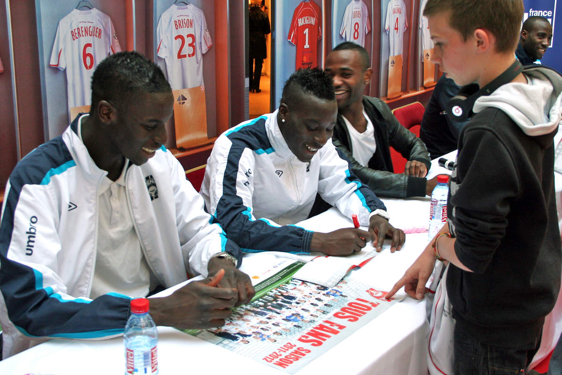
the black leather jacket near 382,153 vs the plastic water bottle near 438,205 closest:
The plastic water bottle
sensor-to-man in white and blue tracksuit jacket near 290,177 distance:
9 ft
